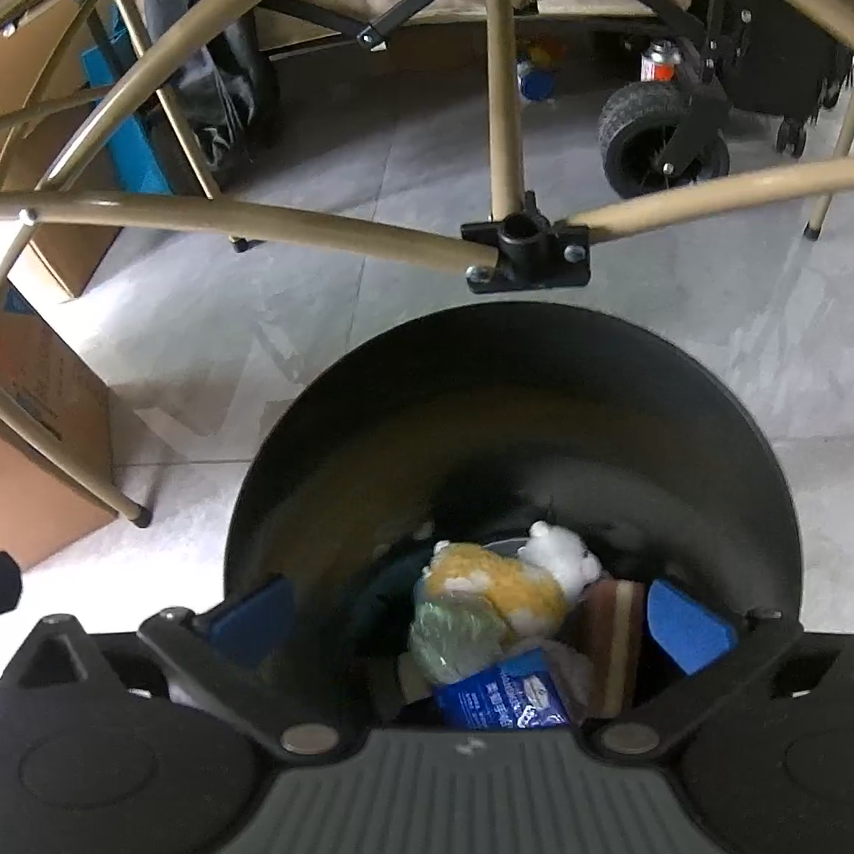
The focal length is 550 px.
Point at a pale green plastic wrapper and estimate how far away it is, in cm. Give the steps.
Position in the image: (452, 637)
Edge pixels: (412, 655), (497, 613)
Span in the image = √((497 - 412)² + (655 - 613)²) = 95 px
True span ≈ 6.5 cm
Distance from the camera = focal length · true span / span in the image = 550 · 6.5 / 95 = 37.6 cm
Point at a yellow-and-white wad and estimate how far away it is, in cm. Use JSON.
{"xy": [508, 589], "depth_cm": 37.1}
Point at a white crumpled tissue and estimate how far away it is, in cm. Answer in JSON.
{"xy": [571, 669], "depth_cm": 33.4}
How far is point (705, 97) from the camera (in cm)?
49.3
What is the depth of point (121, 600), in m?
0.48
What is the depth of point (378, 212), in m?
0.72
